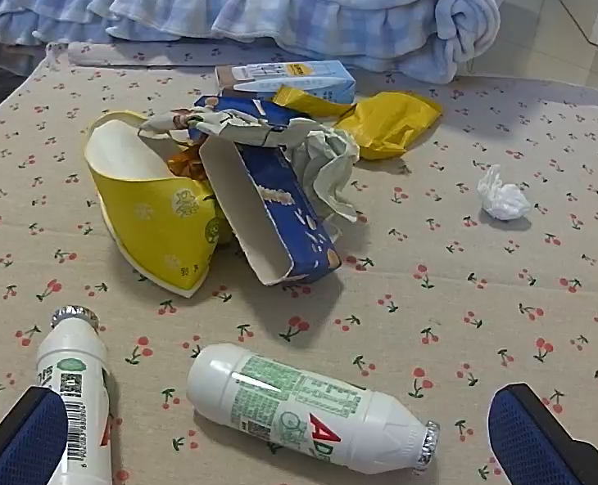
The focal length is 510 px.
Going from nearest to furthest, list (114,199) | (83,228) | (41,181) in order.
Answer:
(114,199)
(83,228)
(41,181)

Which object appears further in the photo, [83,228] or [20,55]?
[20,55]

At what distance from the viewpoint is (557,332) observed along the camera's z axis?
286mm

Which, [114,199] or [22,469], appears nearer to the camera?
[22,469]

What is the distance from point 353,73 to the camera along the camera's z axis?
19.96 inches

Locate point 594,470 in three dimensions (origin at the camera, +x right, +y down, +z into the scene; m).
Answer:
(0.052, 0.039, 0.071)

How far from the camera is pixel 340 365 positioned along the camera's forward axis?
0.867ft

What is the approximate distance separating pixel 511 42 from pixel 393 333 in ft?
5.51

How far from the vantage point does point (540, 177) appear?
1.334 feet

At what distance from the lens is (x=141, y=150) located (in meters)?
0.29

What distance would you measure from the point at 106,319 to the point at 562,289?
0.29m

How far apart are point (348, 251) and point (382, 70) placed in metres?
0.24

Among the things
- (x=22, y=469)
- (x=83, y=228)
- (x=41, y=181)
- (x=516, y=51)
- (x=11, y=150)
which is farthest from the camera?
(x=516, y=51)

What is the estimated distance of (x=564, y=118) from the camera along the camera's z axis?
0.49 meters

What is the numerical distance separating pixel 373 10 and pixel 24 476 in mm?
460

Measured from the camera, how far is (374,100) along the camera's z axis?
430 mm

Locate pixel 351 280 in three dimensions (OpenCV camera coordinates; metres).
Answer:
(0.032, 0.023, 0.309)

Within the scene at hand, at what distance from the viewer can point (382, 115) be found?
413 mm

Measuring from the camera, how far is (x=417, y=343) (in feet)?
0.90

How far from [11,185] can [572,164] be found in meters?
0.49

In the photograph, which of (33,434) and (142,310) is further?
(142,310)

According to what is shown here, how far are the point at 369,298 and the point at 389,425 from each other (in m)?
0.11

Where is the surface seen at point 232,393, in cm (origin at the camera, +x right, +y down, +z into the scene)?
(-2.9, 6.7, 21.6)
